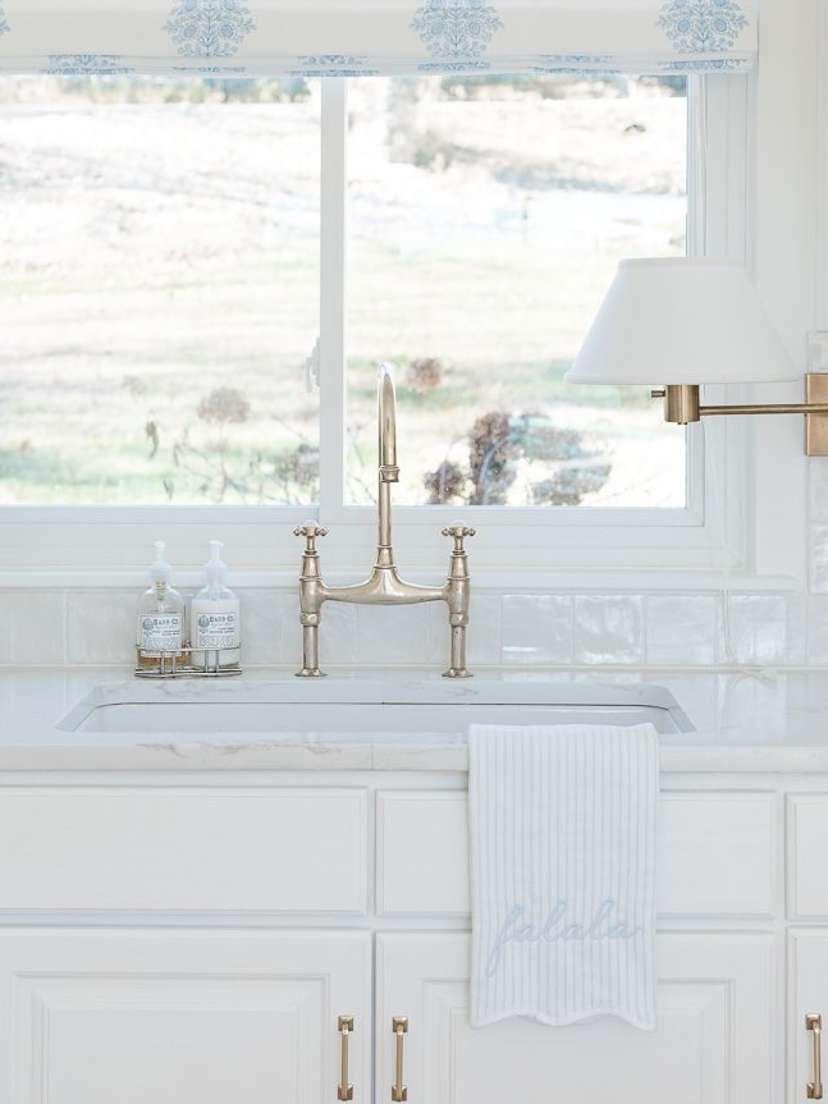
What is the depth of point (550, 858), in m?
2.064
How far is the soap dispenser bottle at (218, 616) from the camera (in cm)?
262.5
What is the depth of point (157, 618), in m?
2.615
